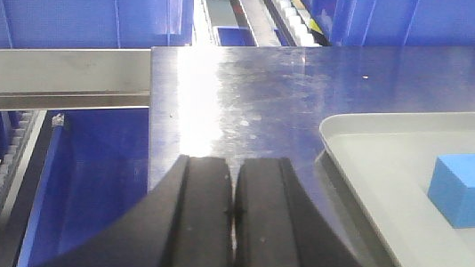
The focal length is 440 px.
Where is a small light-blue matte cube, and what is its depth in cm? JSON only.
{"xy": [470, 190], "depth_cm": 28.4}
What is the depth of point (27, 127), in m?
1.257
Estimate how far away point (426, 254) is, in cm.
28.1
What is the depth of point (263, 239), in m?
0.083
